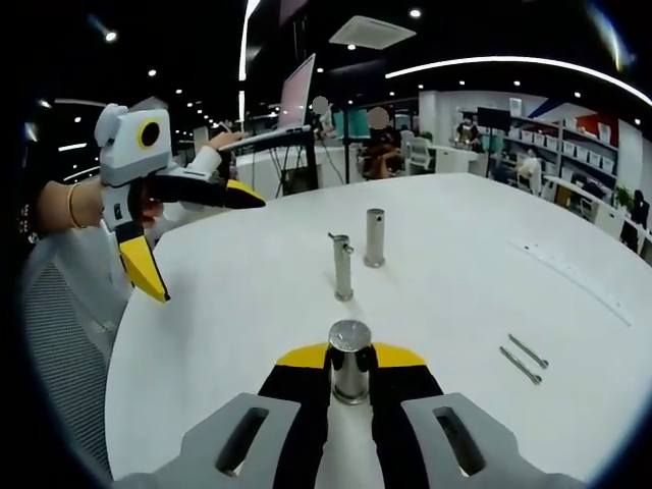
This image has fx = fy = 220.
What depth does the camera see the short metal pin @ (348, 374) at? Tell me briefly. Around 0.10m.
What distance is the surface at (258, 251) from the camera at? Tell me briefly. About 0.29m from the camera.
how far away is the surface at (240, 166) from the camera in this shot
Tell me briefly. Maybe 1.68m.
